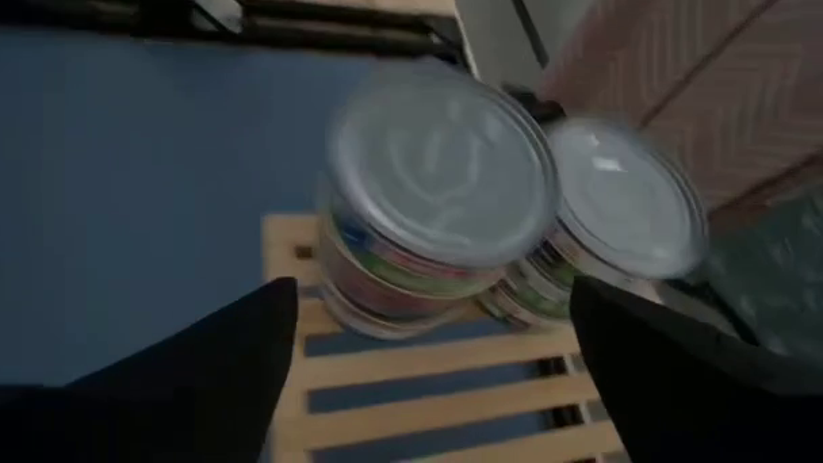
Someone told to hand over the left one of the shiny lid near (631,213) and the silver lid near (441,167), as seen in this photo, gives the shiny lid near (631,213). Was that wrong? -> Yes.
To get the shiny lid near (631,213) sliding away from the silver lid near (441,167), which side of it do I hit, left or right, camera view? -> Left.
